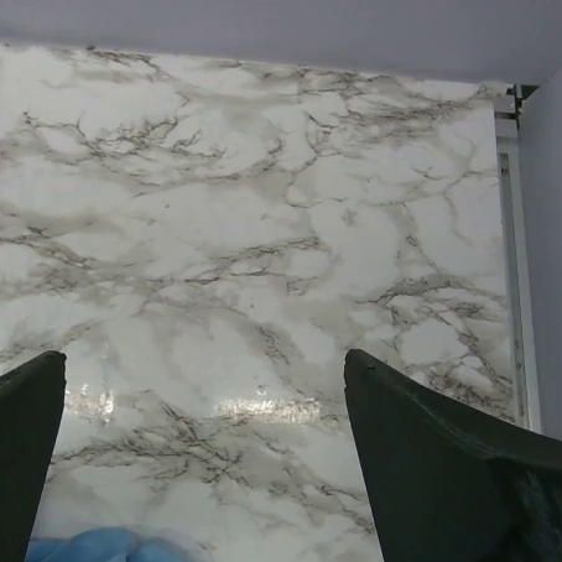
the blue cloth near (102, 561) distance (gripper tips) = 29.1 cm
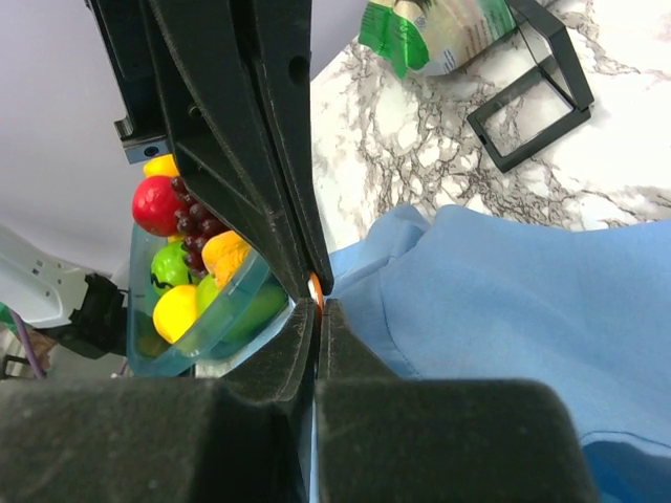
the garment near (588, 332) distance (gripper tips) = 15.1 cm
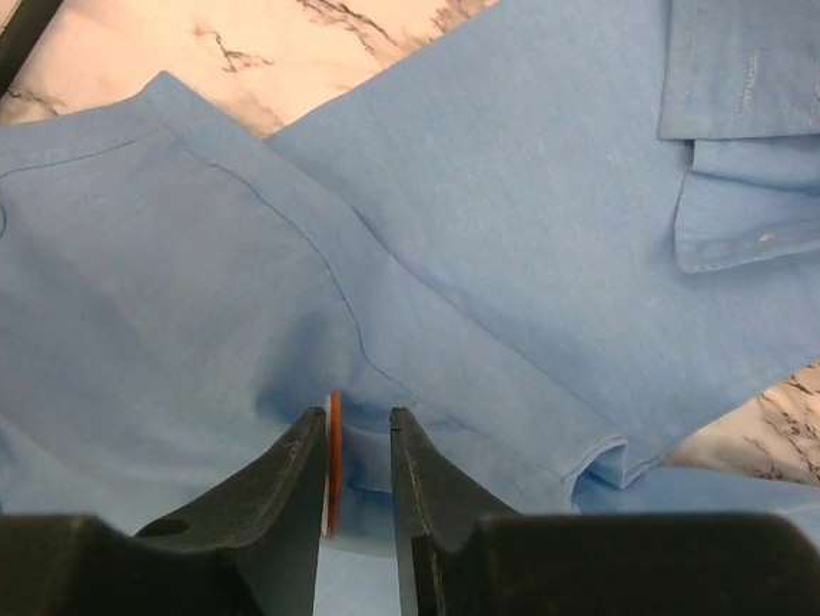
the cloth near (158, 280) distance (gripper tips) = 9.3 cm
